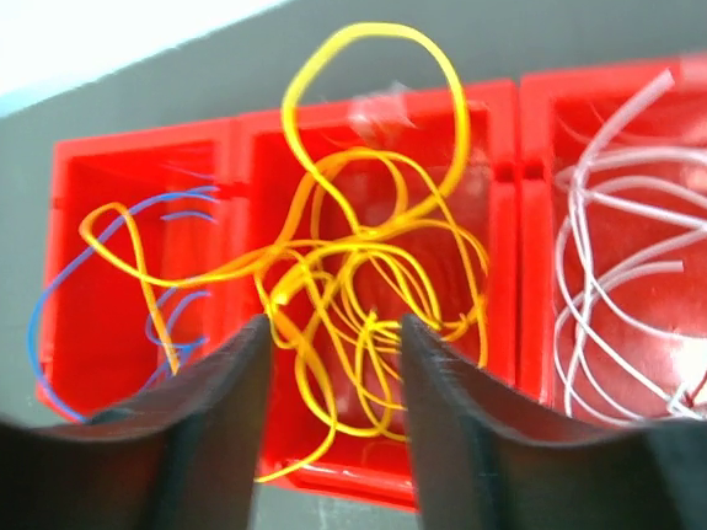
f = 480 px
What's the distance from my viewpoint to the point at (680, 23)?
(a) 42 centimetres
(b) 79 centimetres
(c) 148 centimetres
(d) 22 centimetres

(d) 22 centimetres

I'd like to know the distance between the point at (384, 456) and the point at (133, 27).
(a) 80 centimetres
(b) 35 centimetres
(c) 53 centimetres
(d) 23 centimetres

(b) 35 centimetres

Which of the point at (133, 27) and the point at (564, 279) is at the greater distance from the camera?
(a) the point at (133, 27)
(b) the point at (564, 279)

(a) the point at (133, 27)

How far is the point at (564, 279) to the point at (299, 175)?
(a) 5 centimetres
(b) 8 centimetres
(c) 14 centimetres

(c) 14 centimetres

Of the two, the point at (311, 26) and the point at (384, 456), which is closest to the camera?
(a) the point at (384, 456)
(b) the point at (311, 26)

(a) the point at (384, 456)

What's the length of the vector from the point at (311, 26) to the point at (342, 385)?
(a) 22 centimetres
(b) 11 centimetres

(a) 22 centimetres

